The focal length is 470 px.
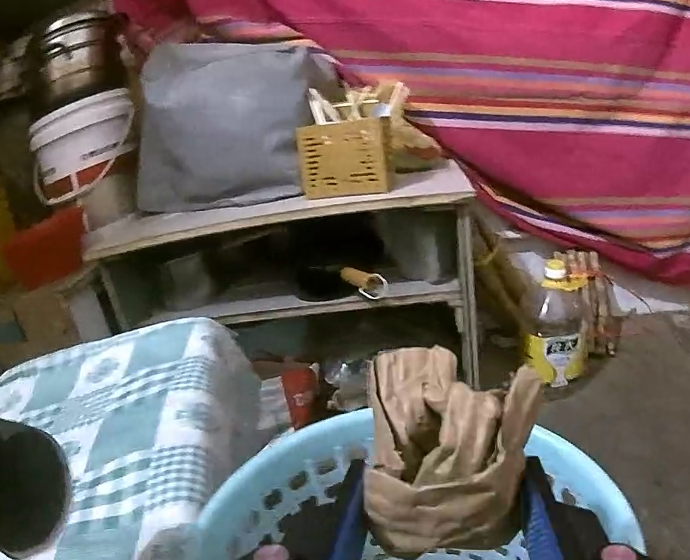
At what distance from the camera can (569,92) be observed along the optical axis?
3.152ft

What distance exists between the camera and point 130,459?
13.54 inches

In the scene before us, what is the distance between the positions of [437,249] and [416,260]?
0.060m

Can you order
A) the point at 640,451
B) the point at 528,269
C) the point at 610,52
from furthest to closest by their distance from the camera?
the point at 528,269
the point at 610,52
the point at 640,451

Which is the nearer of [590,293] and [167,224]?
[167,224]

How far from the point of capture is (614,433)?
2.874 feet

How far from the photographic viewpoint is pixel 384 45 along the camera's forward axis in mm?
982

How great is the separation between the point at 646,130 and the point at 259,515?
1.196m

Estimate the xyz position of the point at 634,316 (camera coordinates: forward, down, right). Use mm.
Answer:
(1282, 95, 923)

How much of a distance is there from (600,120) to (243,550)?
1.146 m

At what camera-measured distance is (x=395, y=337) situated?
41.52 inches

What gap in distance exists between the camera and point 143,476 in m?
0.319

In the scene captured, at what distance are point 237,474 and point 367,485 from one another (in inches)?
7.99

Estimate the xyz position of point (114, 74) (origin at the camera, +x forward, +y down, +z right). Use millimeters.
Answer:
(1006, -537, -613)

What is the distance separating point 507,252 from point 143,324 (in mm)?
928

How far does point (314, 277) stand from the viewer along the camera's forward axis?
2.949ft

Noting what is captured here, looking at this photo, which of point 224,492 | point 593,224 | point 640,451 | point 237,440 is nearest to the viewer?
point 224,492

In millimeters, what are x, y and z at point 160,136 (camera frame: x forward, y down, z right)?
(966, -332, -429)

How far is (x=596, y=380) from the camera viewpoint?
1055mm

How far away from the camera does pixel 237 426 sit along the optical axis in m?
0.447

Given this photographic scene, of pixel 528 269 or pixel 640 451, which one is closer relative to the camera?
pixel 640 451

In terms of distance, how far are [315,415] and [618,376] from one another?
79.3 centimetres

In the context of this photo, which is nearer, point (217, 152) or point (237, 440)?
point (237, 440)
